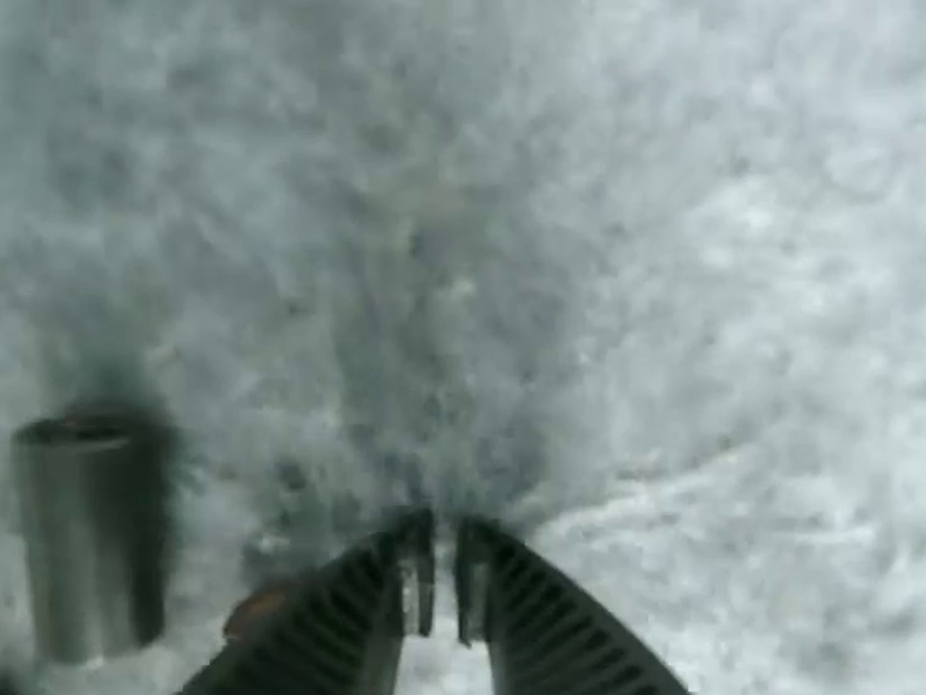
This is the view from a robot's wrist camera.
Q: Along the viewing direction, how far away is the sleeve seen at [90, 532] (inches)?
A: 4.3 inches
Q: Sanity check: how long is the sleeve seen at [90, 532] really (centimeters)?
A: 3.8 centimeters
